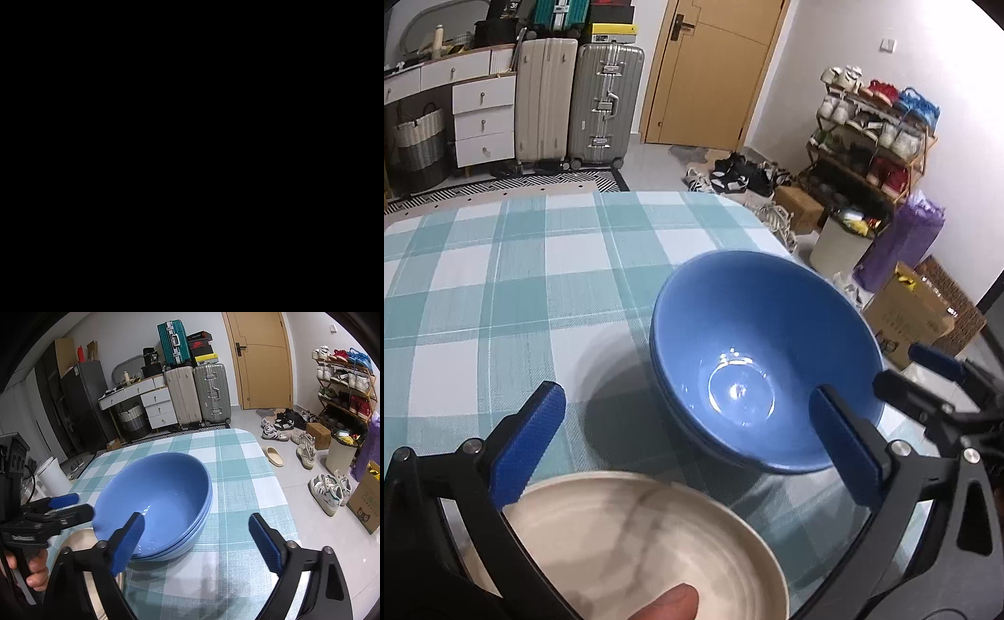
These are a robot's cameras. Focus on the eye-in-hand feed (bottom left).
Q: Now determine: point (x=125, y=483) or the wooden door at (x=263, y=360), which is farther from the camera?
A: The wooden door at (x=263, y=360)
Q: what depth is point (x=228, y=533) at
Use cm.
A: 23.9 centimeters
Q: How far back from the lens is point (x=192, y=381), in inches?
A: 58.0 inches
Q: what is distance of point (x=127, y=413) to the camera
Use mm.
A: 1718 millimeters
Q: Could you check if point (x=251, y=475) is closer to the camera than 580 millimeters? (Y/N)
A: Y
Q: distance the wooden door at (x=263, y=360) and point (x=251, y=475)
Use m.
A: 2.442 meters
